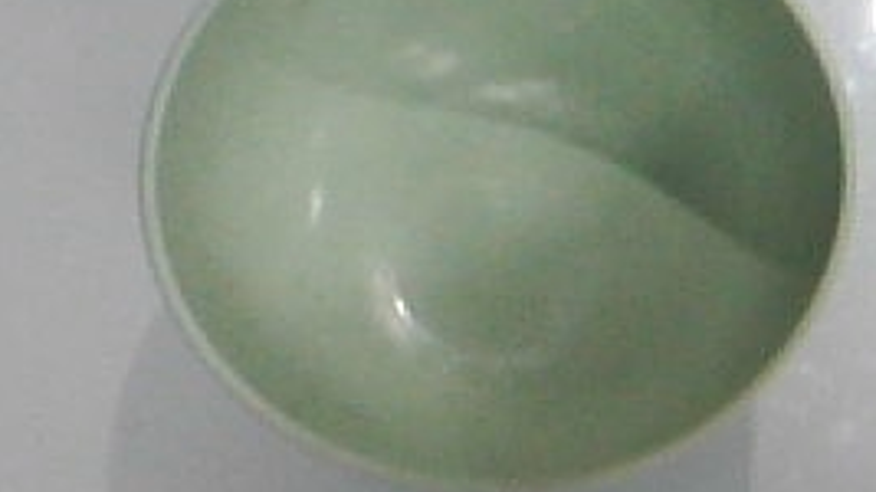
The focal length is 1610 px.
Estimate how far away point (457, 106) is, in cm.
35.2
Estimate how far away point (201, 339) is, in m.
0.29
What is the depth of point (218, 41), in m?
0.31
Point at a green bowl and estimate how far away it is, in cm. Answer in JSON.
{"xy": [497, 142], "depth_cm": 35.4}
